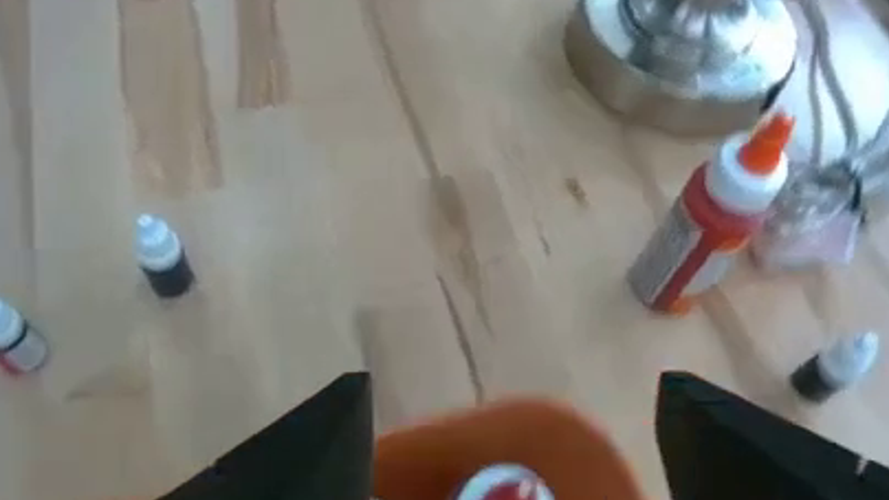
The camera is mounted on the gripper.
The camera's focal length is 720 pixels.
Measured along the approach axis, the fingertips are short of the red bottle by 175 mm.
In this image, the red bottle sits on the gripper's right.
